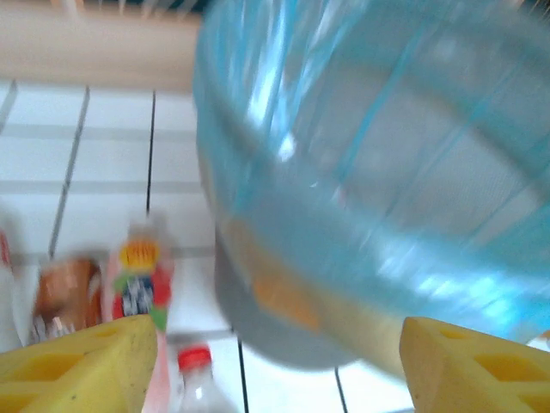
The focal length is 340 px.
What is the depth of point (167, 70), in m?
0.575
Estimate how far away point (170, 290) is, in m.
0.330
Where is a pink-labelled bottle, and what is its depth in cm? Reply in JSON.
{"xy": [203, 397], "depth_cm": 31.9}
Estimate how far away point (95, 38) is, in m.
0.516
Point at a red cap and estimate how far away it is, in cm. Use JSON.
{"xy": [193, 357], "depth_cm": 30.4}
